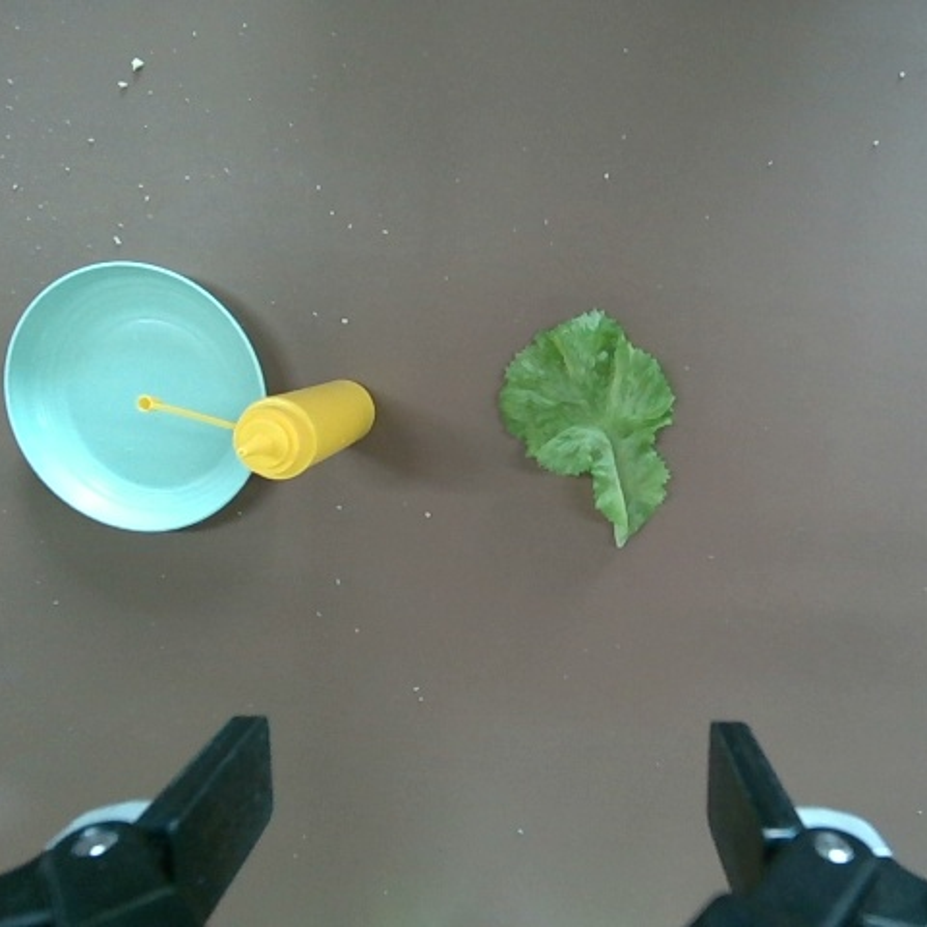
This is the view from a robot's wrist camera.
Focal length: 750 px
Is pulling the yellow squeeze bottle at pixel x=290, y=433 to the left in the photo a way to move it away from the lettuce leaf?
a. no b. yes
b

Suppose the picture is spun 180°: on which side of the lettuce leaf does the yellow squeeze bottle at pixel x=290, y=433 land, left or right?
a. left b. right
b

